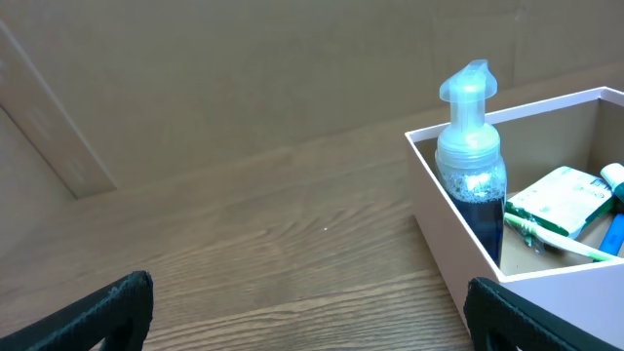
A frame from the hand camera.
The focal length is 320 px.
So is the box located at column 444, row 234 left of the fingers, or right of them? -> right
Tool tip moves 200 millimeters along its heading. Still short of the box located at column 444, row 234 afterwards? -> no
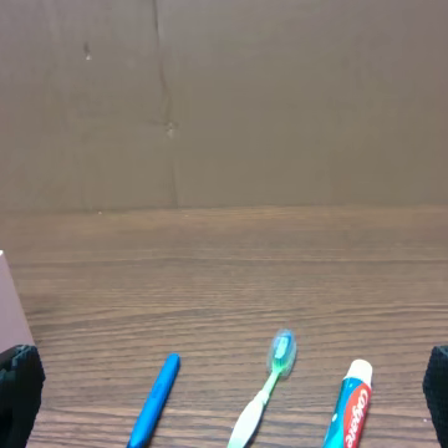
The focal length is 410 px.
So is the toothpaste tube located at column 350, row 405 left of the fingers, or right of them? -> right
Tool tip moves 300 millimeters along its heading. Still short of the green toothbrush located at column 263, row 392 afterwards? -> no
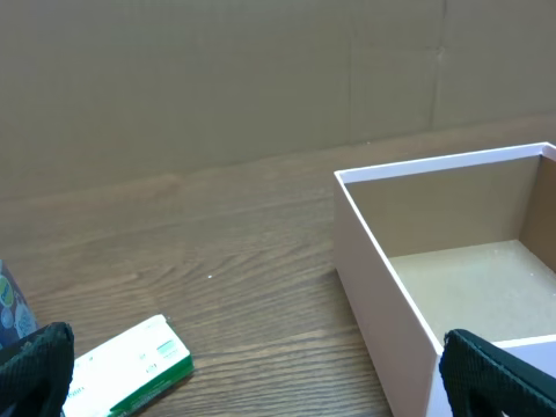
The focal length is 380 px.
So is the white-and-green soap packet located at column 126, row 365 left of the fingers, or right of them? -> left
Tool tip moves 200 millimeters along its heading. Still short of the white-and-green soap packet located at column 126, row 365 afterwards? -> no
